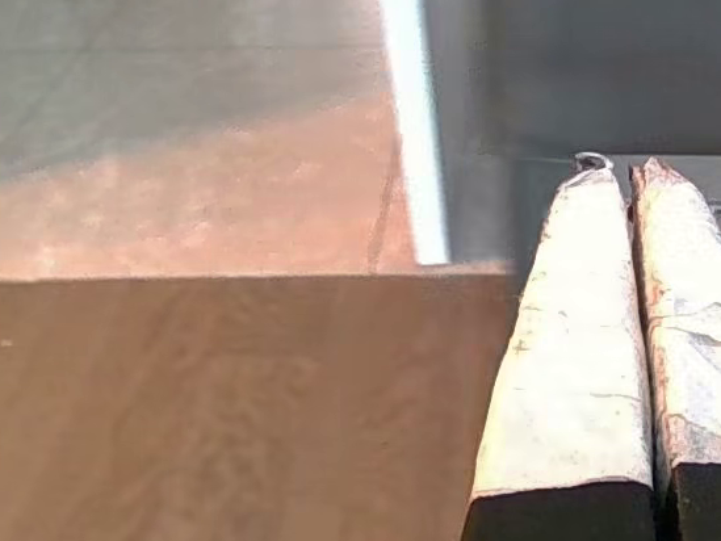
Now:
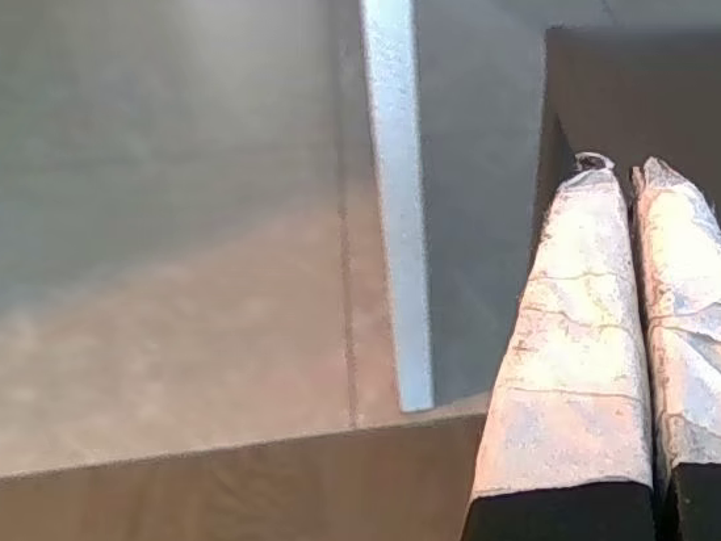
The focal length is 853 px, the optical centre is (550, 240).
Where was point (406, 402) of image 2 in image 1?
[422, 257]
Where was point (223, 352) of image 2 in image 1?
[269, 202]
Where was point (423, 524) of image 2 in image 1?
[412, 358]
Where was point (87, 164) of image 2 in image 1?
[192, 50]
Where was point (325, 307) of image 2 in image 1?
[369, 175]
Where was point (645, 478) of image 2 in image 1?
on the gripper
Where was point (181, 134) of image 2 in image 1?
[279, 31]
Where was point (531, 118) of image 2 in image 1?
hidden
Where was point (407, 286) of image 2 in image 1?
[414, 123]
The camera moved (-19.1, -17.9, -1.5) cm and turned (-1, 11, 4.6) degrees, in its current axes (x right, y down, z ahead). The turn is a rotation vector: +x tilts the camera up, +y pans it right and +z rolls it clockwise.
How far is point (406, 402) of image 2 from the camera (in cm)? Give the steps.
Match in image 1: (422, 257)
Lens distortion: small
Without the rotation = (422, 257) rotated by (1, -11, -4.6) degrees = (249, 260)
Shift in x = 249 − 406 = -157 px
Pixels from centre = 249 − 550 = -301 px
Depth = (focal length × move right − pixels from centre × move ahead) / shift = (853 × (-19.1) − (-301) × (-1.5)) / (-157) = (-16292.3 − 451.5) / (-157) = -16743.8 / (-157) = 106.6 cm
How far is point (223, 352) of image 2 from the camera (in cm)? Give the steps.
Match in image 1: (269, 202)
Lens distortion: small
Without the rotation = (269, 202) rotated by (1, -11, -4.6) degrees = (69, 215)
Shift in x = 69 − 223 = -154 px
Pixels from centre = 69 − 550 = -481 px
Depth = (focal length × move right − pixels from centre × move ahead) / shift = (853 × (-19.1) − (-481) × (-1.5)) / (-154) = (-16292.3 − 721.5) / (-154) = -17013.8 / (-154) = 110.5 cm
